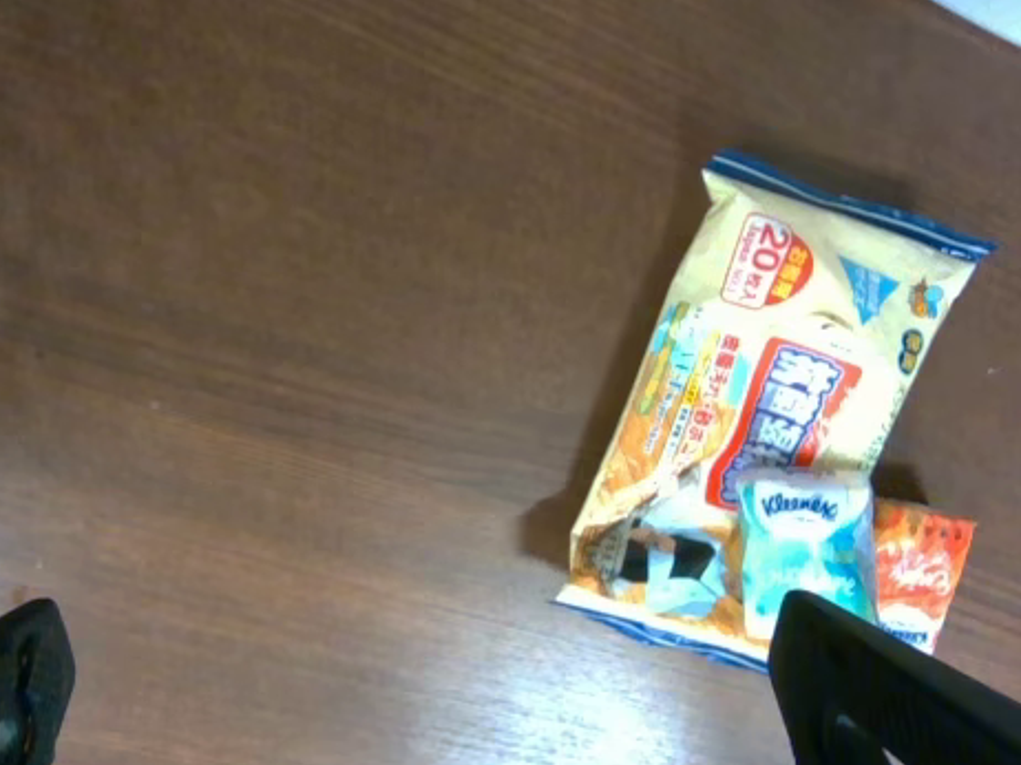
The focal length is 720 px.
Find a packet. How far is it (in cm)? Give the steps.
Location: (818, 279)
Opposite edges: (688, 646), (852, 199)
Size in the image = √((852 - 688)² + (646 - 199)²) = 476 px
True size ≈ 22.2 cm
Distance from the camera = focal length × true size / size in the image = 720 × 22.2 / 476 = 33.6 cm
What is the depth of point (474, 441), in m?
0.339
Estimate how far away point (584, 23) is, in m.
0.315
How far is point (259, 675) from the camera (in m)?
0.343
